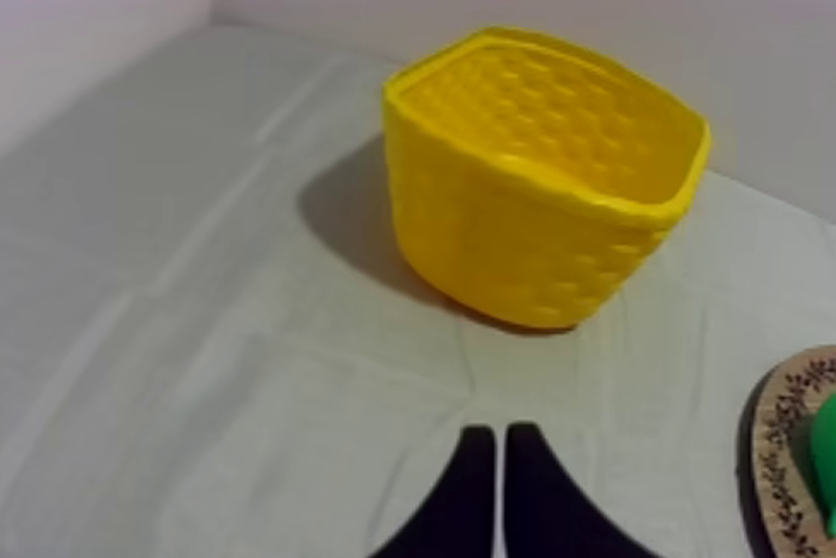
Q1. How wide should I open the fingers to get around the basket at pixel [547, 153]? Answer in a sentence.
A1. Edge to edge, the basket at pixel [547, 153] spans 17.4 cm.

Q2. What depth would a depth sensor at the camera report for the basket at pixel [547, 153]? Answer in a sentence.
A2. The range from the camera to the basket at pixel [547, 153] is 55.7 cm.

